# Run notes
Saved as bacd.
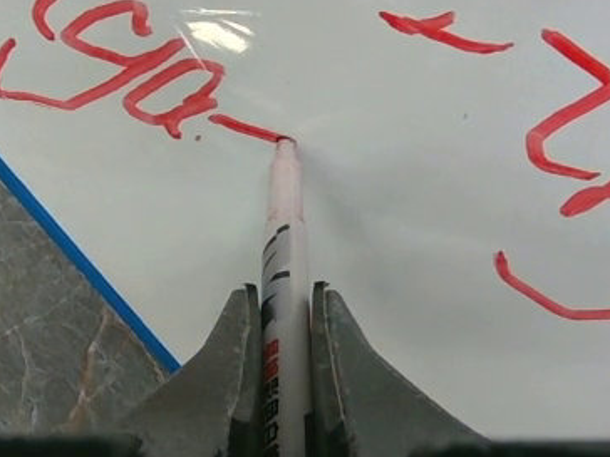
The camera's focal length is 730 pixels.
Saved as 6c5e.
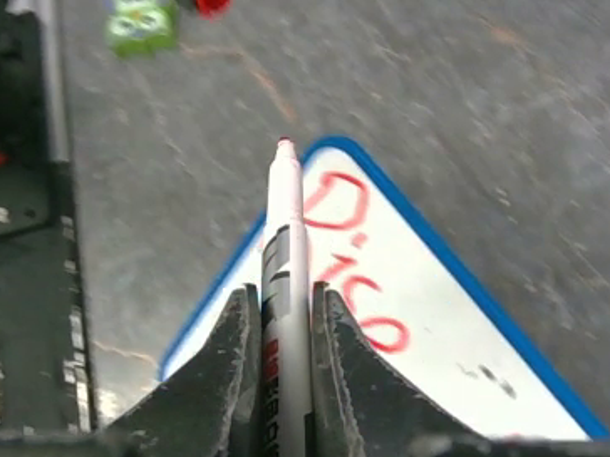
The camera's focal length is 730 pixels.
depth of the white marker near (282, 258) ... 6.0 inches
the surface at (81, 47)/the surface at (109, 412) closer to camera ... the surface at (109, 412)
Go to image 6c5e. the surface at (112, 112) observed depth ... 21.8 inches
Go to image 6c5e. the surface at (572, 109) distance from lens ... 19.7 inches
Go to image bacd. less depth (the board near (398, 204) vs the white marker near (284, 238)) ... the white marker
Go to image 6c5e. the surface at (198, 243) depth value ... 19.7 inches
